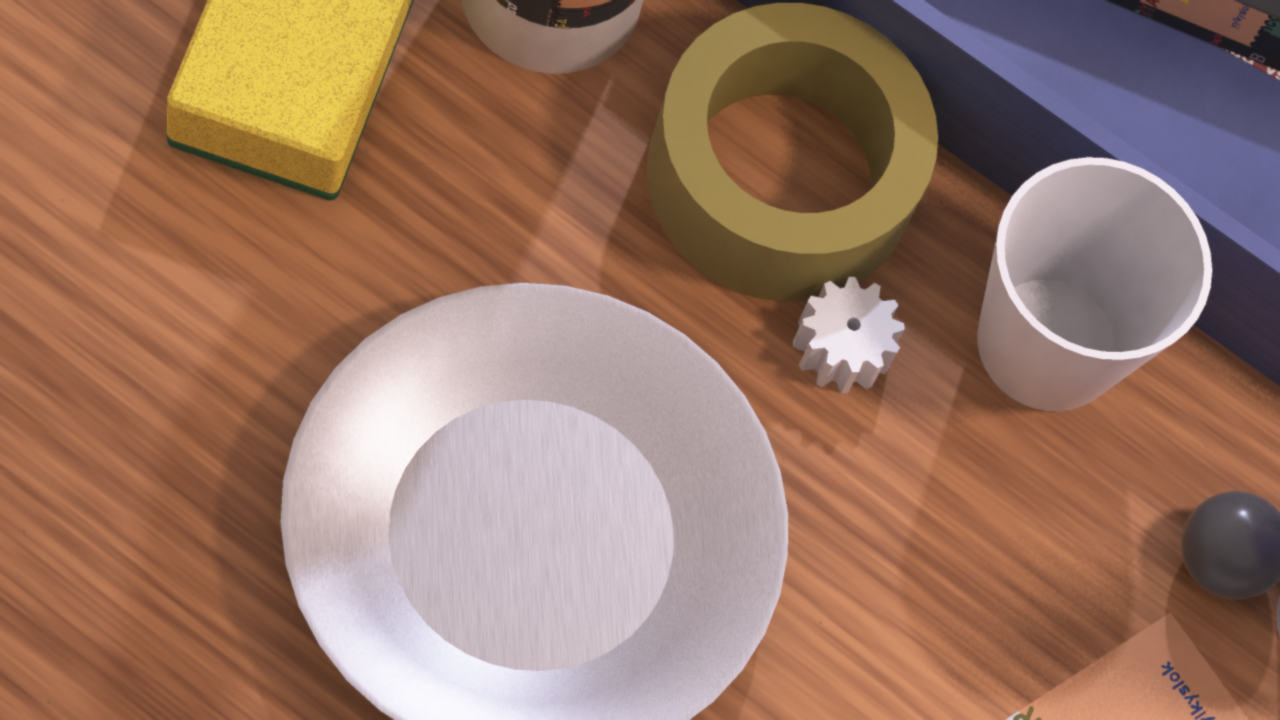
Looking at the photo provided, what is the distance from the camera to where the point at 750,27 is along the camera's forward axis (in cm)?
133.6

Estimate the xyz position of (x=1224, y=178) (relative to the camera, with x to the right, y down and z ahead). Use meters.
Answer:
(0.244, -0.076, 1.391)

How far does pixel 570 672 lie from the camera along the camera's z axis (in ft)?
4.165

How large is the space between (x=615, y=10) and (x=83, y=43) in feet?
0.709

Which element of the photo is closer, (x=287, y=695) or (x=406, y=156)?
(x=287, y=695)

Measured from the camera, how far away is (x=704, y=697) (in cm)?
125.4

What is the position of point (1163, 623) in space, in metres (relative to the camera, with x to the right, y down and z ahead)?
(0.207, 0.104, 1.315)

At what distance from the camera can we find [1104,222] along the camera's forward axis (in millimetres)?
1321

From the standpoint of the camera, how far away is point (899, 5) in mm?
1319

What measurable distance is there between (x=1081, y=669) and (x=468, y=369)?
26.7 centimetres

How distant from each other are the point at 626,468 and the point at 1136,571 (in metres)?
0.208

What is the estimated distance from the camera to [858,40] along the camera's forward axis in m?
1.341

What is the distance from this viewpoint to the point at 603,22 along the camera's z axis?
1.338m

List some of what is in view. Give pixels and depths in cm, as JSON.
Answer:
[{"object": "gear", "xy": [848, 335], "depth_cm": 131.9}, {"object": "ball", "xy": [1233, 545], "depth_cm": 128.8}]

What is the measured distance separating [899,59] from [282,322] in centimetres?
26.9

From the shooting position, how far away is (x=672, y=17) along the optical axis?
4.554 feet
